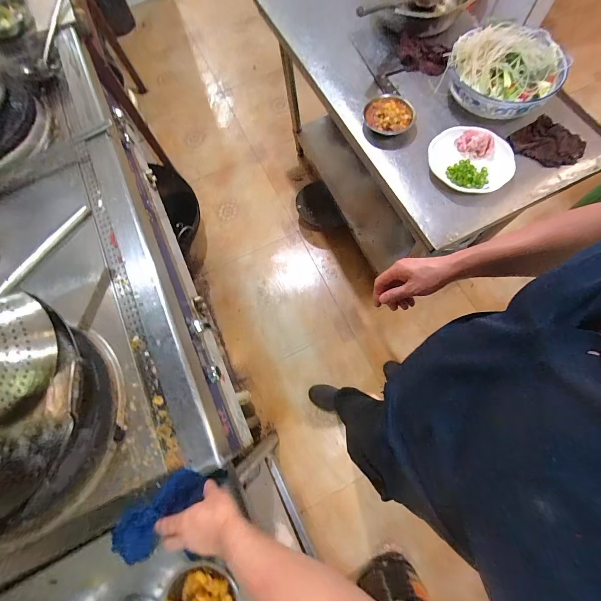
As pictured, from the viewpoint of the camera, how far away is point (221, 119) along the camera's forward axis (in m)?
2.299

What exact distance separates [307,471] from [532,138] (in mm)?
1470

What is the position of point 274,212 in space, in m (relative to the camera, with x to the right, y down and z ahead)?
(-0.157, -0.548, 1.850)

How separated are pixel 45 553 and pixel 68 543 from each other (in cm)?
4.1

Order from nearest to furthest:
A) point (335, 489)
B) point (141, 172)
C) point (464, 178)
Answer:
point (464, 178)
point (141, 172)
point (335, 489)

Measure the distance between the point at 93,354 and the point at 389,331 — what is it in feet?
3.881

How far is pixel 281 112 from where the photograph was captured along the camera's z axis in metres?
2.194

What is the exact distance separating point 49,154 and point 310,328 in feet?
3.868

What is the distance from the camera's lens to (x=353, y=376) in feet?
4.759

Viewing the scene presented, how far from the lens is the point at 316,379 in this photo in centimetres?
144.8

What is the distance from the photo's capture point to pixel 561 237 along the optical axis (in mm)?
392

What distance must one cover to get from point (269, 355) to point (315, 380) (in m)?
0.257

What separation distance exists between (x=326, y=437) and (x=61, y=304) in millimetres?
1111

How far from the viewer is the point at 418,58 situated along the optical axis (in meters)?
0.984

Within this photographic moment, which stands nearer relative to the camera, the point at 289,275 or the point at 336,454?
the point at 336,454

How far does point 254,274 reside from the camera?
1.715 meters

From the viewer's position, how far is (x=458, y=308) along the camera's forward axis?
138.4cm

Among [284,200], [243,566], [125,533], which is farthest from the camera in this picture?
[284,200]

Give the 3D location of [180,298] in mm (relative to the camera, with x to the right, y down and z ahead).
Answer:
(-361, -8, 927)

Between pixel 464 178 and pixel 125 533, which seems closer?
pixel 125 533

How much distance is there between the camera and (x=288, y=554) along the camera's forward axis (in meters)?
0.379

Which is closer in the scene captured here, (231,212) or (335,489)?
(335,489)

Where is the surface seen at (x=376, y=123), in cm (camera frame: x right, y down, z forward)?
(22.5, -52.0, 85.3)
